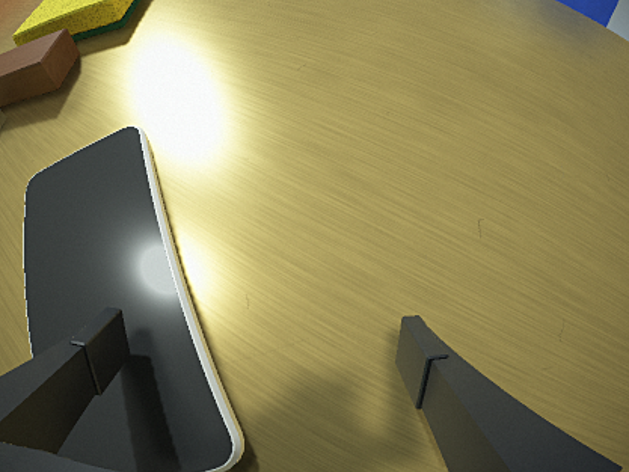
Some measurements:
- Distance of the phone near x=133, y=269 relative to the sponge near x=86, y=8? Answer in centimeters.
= 20.9
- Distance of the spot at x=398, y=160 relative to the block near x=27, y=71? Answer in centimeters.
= 22.7
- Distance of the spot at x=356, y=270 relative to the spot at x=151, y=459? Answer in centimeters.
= 9.1
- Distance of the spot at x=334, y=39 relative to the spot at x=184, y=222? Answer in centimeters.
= 12.9
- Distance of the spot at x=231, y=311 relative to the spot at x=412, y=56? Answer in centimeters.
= 15.5
